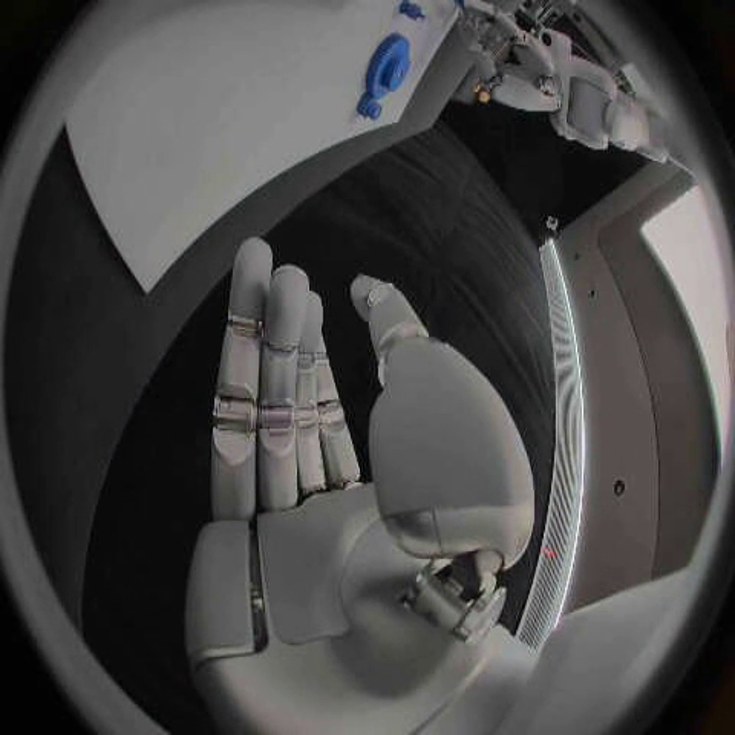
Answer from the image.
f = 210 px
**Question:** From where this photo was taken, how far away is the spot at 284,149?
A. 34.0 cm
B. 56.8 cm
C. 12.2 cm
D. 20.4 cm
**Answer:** C

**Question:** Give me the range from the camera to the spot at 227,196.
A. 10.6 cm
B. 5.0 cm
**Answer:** A

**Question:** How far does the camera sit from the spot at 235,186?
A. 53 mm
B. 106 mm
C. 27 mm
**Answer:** B

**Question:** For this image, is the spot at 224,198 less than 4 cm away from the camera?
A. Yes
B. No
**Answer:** B

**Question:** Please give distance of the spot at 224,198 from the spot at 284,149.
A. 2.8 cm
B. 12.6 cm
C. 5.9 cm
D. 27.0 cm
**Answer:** C

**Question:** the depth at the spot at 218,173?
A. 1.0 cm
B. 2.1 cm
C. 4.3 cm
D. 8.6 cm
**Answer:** D

